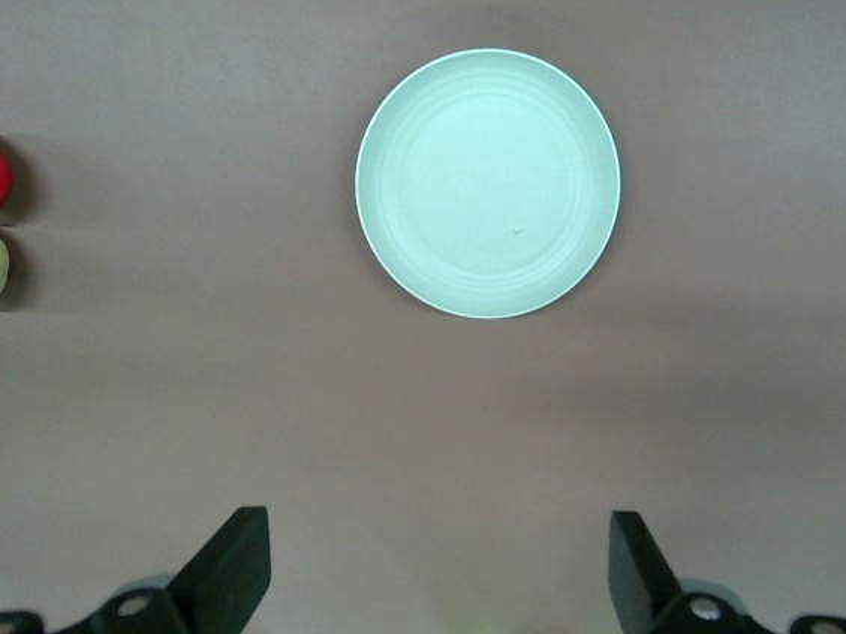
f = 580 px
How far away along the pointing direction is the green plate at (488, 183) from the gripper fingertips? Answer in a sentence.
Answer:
The axial distance from the jaws to the green plate at (488, 183) is 36.1 cm.
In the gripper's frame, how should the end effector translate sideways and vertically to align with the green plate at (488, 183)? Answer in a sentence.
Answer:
The alignment correction needed for the green plate at (488, 183) in the gripper frame is 1.9 cm to the right and 13.2 cm up.
